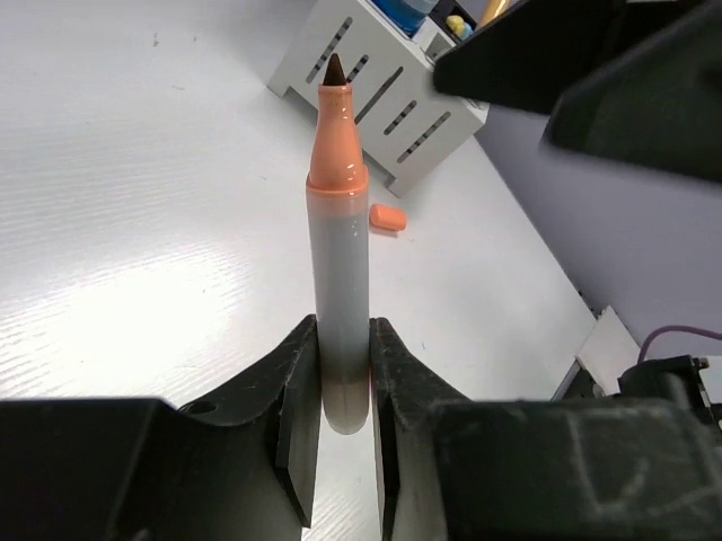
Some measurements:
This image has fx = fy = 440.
Q1. Checking: how far is the spot at x=668, y=335 from the spot at x=264, y=23, in millimetres? A rough figure will do. Reply in plain English.
A1. That's roughly 727 millimeters.

Q2. What's the depth of the spot at x=552, y=237 in this frame, in millimetres? A rough figure will do. Reply in plain English.
A2. Close to 743 millimeters.

Q3. The spot at x=40, y=53 from the spot at x=653, y=100, distance, in millimetres? A rough figure will do. Reply in plain English.
A3. About 393 millimeters, straight-line.

Q4. Give me the range from the camera to the spot at x=345, y=265. Give it in millimetres. A rough figure will do. Reply in plain English.
A4. It's roughly 112 millimeters from the lens.

Q5. I'd like the distance from the camera to the spot at x=653, y=100. Give it in millimetres. A rough figure will do. Reply in plain English.
A5. It's about 100 millimeters away.

